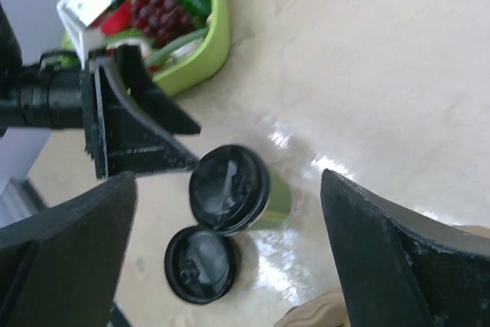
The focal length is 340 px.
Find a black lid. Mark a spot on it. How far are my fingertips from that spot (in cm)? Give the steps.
Where the fingertips would meet: at (227, 177), depth: about 14.9 cm
Black lid: at (229, 181), depth: about 32.7 cm
Forward = object depth - fingertip depth = 32.7 - 14.9 = 17.8 cm
Right of the fingertips: about 0.1 cm
Down from the fingertips: about 2.5 cm
Distance = sqrt(forward^2 + right^2 + down^2) = sqrt(17.8^2 + 0.1^2 + 2.5^2) = 18.0 cm
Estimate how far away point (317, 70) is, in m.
0.45
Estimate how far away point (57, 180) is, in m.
0.68
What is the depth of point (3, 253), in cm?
6.3
